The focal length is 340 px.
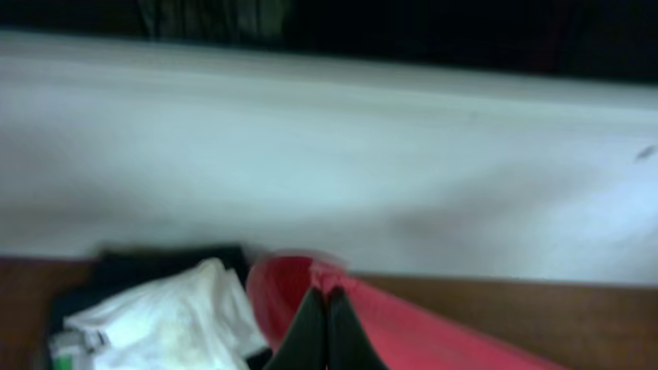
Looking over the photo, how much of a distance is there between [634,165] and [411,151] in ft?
1.05

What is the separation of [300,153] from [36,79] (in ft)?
1.02

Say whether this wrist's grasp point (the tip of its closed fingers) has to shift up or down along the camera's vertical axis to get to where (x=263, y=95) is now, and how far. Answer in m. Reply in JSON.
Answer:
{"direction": "up", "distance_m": 0.139}

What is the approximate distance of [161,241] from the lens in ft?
1.88

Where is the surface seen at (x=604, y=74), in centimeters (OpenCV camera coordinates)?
(33.7, -13.8, 40.7)

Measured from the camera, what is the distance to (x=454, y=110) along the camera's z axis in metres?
0.40

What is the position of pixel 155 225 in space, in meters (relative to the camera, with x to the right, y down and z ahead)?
(-0.288, 0.065, 0.546)

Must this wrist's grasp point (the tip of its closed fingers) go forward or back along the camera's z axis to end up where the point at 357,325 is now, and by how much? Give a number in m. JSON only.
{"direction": "back", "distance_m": 0.025}

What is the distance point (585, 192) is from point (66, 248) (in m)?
0.86

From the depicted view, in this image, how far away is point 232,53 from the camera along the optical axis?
37.2 cm

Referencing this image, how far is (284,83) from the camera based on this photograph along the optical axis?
0.38 metres

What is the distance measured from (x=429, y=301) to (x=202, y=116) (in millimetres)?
502

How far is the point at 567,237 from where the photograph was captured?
1.890 ft

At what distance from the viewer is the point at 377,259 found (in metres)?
0.61

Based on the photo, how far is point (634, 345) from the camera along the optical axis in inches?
23.57

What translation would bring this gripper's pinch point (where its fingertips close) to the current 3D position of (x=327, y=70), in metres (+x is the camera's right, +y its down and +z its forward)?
(-0.003, -0.163, 0.278)

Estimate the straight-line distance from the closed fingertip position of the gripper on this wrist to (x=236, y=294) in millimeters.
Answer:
445

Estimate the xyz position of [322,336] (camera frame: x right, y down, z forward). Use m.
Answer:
(-0.002, 0.030, 0.067)

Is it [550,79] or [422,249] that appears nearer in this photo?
[550,79]

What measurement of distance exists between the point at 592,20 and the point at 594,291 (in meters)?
0.56

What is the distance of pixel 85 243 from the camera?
57.8 centimetres

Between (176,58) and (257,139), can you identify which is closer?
(176,58)

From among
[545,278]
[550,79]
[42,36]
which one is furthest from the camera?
[545,278]

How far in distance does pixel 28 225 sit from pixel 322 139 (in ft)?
1.70

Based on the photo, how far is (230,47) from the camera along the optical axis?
0.38m

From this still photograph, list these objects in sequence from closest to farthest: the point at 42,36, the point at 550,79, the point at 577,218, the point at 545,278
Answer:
the point at 42,36, the point at 550,79, the point at 577,218, the point at 545,278
